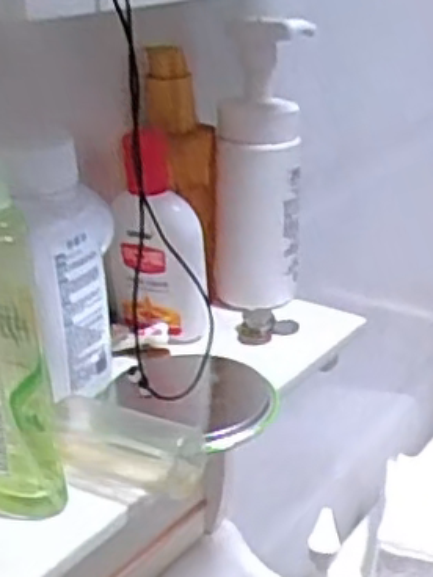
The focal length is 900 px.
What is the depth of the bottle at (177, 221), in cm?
49.3
